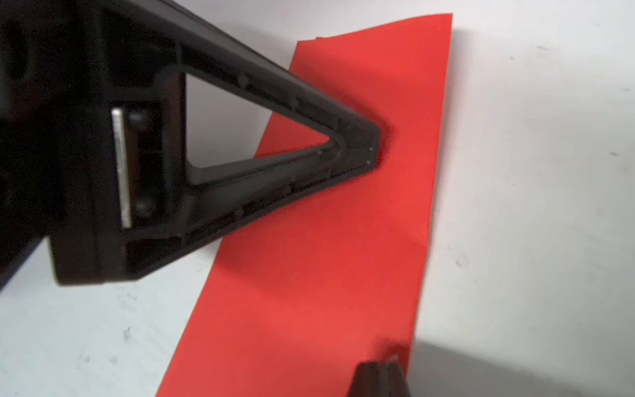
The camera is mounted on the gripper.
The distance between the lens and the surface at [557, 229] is 9.8cm.
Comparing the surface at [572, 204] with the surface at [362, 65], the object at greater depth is the surface at [362, 65].
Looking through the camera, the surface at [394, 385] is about 8.3cm away.
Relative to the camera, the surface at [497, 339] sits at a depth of 9.4cm.
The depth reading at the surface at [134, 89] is 8.3cm.
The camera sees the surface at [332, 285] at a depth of 11.3cm.
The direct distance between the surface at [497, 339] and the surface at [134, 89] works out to 10.8cm.
